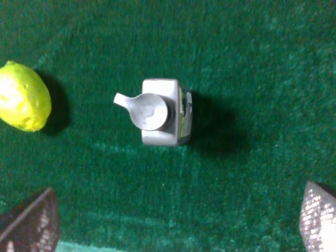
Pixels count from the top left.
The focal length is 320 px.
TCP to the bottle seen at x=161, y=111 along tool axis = 0.14 m
